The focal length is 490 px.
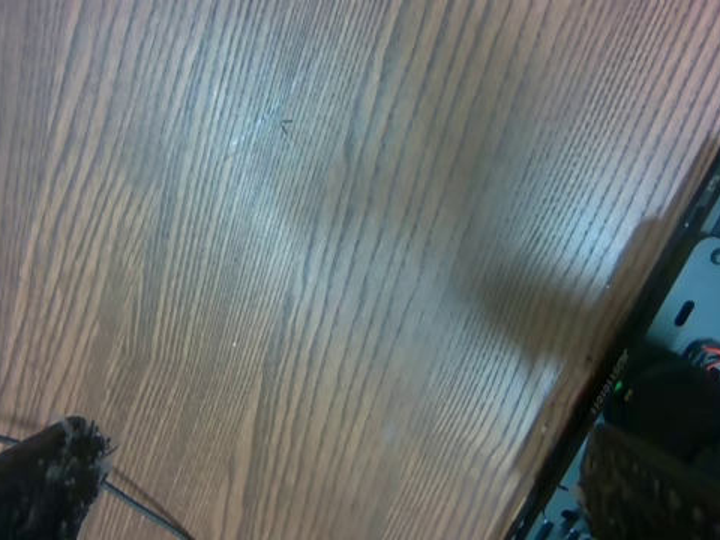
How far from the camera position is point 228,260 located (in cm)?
30.0

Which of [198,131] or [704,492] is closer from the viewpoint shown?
[704,492]

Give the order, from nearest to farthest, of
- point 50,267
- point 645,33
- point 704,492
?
point 704,492 → point 645,33 → point 50,267

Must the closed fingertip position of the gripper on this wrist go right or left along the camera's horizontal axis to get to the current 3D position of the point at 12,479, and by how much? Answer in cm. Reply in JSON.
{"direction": "left", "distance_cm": 4.7}

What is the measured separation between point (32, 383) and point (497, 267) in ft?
1.041

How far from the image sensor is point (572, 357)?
0.303 m

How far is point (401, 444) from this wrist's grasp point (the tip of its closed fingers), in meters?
0.256

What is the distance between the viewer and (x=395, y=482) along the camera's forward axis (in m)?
0.343

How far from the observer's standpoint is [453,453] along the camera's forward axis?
33.6 cm

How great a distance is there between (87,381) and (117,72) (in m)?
0.200

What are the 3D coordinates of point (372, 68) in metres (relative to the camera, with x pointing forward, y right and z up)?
(0.270, 0.007, 0.112)

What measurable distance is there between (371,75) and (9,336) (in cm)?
28.6

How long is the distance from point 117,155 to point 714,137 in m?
0.346

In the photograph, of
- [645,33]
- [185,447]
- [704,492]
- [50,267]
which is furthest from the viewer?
[185,447]

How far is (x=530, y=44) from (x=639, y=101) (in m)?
0.071

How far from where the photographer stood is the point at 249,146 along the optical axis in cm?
28.2

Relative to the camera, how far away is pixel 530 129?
279 mm

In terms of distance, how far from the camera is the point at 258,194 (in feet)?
0.949

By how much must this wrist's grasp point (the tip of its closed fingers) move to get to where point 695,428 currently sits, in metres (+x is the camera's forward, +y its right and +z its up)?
(0.101, 0.136, -0.029)

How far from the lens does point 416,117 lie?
0.911 feet

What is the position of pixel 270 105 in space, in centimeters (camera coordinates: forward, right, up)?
(27.6, -5.1, 9.4)

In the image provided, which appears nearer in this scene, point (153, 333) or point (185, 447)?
point (153, 333)

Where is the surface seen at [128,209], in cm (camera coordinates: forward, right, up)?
(29.2, -14.1, 3.7)

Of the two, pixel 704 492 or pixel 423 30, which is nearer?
pixel 704 492

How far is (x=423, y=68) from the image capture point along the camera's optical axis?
0.887ft

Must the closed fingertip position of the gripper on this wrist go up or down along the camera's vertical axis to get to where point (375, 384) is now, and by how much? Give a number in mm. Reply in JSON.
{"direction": "down", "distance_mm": 41}

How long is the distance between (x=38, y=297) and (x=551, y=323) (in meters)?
0.329
